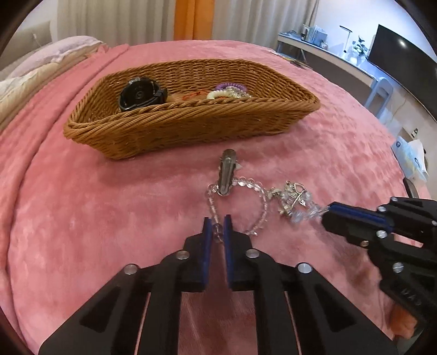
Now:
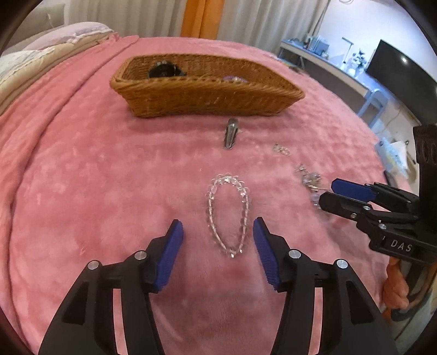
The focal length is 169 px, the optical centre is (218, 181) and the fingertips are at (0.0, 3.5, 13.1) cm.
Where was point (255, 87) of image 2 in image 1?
[253, 105]
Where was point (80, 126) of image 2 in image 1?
[52, 174]
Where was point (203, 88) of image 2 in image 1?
[180, 118]
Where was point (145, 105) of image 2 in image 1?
[112, 148]
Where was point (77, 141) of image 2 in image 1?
[48, 198]
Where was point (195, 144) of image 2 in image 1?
[179, 198]
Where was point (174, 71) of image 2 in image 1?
[152, 89]
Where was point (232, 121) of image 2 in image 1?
[228, 153]
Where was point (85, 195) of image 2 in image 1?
[61, 276]
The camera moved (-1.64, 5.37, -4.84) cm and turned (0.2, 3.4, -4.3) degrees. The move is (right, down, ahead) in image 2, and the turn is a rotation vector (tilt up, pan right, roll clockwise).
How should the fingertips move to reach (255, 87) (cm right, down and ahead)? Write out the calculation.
Same point in image 1: (253, 105)
Lens distortion: too large to triangulate
Depth ≈ 18.4 cm
Right of the camera ≈ 4.7 cm
Down from the camera ≈ -11.8 cm
Offset = (right, down, depth) - fingertips = (4.7, -11.8, 18.4) - (0.0, 3.5, 13.1) = (4.7, -15.3, 5.3) cm
Between the fingers? no
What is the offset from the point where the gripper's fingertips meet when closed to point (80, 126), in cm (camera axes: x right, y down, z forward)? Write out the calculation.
Same point in image 1: (52, 174)
Lens distortion: too large to triangulate
Depth ≈ 16.7 cm
Right of the camera ≈ -19.3 cm
Down from the camera ≈ -7.7 cm
Offset = (right, down, depth) - fingertips = (-19.3, -7.7, 16.7) - (0.0, 3.5, 13.1) = (-19.3, -11.2, 3.6) cm
Between the fingers? no
